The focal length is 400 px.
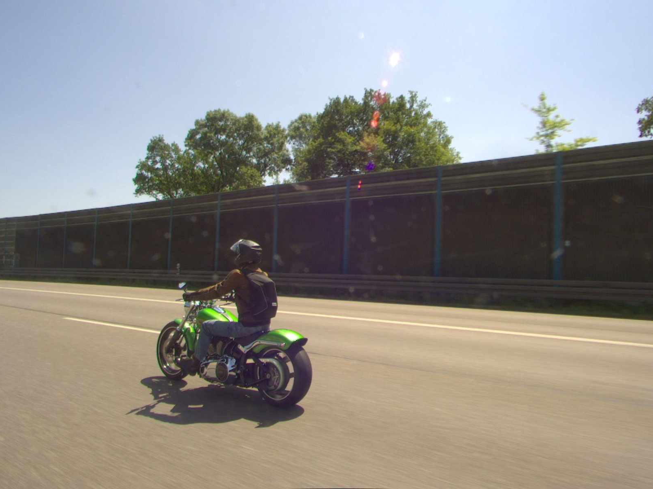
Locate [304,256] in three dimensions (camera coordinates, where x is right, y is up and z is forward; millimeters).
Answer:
(-1006, -555, 18420)

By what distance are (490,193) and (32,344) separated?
13434 millimetres

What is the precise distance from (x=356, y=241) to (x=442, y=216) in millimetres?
3751

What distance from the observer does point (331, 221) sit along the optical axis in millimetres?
17750

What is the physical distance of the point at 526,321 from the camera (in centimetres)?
964

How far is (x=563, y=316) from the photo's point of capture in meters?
10.6

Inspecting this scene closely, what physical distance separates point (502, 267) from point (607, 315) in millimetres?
3717

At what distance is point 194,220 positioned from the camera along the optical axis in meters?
22.8

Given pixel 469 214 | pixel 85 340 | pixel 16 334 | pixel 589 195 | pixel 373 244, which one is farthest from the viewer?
pixel 373 244

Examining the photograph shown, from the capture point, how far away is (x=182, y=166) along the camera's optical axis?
5450 centimetres

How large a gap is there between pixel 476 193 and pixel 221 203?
13329mm

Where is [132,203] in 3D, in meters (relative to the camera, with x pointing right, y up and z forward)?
(-12.49, 2.54, 26.30)

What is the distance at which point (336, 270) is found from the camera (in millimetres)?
17455

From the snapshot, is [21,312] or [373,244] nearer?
[21,312]

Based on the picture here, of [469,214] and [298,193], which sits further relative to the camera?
[298,193]

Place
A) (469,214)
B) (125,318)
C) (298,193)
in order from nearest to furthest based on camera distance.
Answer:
(125,318), (469,214), (298,193)

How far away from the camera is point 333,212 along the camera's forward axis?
17.7 meters

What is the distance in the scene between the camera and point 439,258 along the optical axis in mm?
15054

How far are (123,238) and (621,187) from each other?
87.1ft

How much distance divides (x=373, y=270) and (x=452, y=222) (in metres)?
3.70

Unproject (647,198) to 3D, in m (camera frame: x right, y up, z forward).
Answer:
(9.54, 1.32, 11.62)

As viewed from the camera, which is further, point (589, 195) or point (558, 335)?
point (589, 195)

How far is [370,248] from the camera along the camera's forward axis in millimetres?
16587
